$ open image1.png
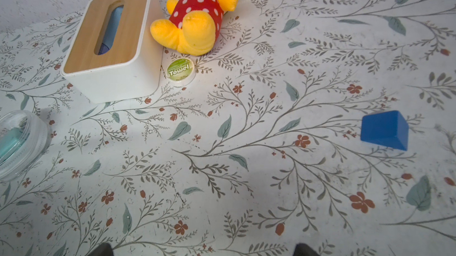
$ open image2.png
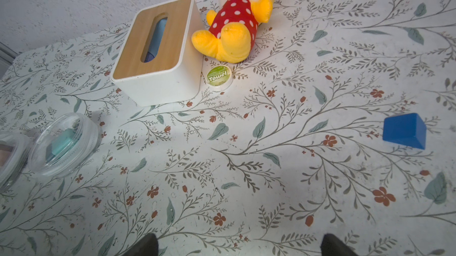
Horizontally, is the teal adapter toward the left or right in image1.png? Left.
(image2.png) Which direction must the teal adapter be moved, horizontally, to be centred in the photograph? Right.
